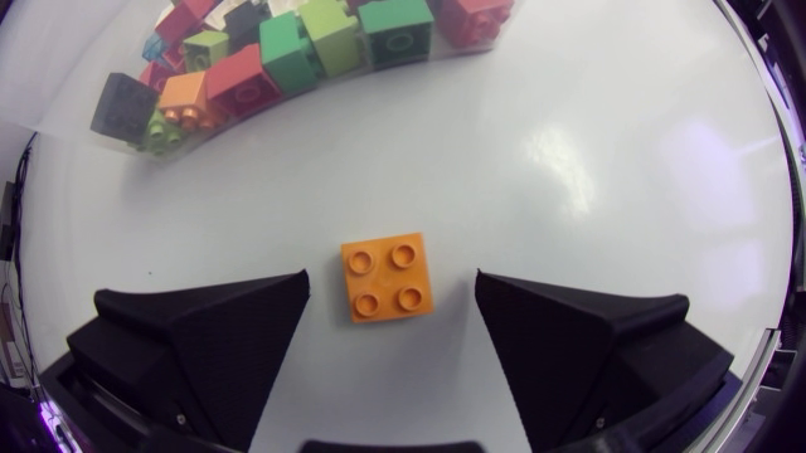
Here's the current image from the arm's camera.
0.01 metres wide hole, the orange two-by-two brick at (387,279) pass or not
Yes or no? No.
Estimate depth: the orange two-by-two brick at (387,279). Roughly 10.4 centimetres from the viewpoint.
